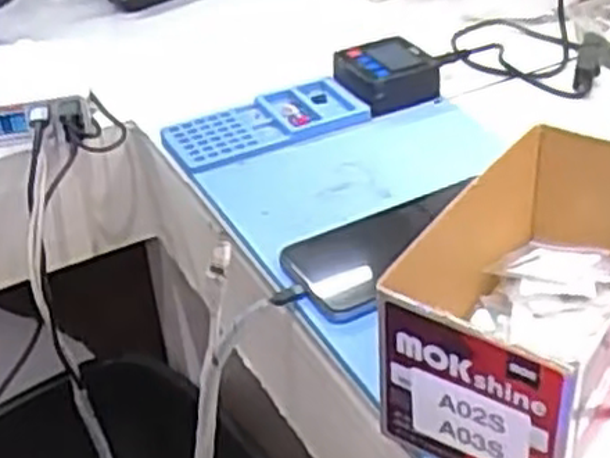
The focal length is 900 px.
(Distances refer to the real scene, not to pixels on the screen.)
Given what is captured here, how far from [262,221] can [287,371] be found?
99mm

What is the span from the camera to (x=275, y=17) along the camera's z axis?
0.912 m

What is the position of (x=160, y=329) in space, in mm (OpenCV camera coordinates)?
(-137, 96, 885)

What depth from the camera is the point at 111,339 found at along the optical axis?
0.905 metres

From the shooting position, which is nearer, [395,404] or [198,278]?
[395,404]

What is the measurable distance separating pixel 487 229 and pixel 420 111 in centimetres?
24.5

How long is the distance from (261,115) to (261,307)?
0.217 m

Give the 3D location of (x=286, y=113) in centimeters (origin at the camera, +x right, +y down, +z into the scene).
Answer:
(-1.4, -9.0, 70.1)

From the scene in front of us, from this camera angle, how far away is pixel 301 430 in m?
0.609

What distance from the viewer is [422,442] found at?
0.425 meters

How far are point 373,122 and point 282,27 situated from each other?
10.17 inches

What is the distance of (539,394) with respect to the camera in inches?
14.19

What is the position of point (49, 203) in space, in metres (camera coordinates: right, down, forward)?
(-0.192, -0.020, 0.705)

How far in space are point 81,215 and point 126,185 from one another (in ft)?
0.144

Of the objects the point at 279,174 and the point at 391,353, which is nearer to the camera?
the point at 391,353

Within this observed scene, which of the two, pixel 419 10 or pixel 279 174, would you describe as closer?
pixel 279 174

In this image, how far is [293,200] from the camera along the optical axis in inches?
24.13

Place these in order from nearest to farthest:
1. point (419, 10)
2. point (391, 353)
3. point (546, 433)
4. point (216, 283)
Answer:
point (546, 433)
point (391, 353)
point (216, 283)
point (419, 10)

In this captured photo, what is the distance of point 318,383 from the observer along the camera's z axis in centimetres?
55.5

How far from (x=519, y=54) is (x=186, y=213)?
0.345 m

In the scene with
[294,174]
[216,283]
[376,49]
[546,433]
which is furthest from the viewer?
[376,49]

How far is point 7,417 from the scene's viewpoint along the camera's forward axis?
2.827ft

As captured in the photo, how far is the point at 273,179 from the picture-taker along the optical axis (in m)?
0.636
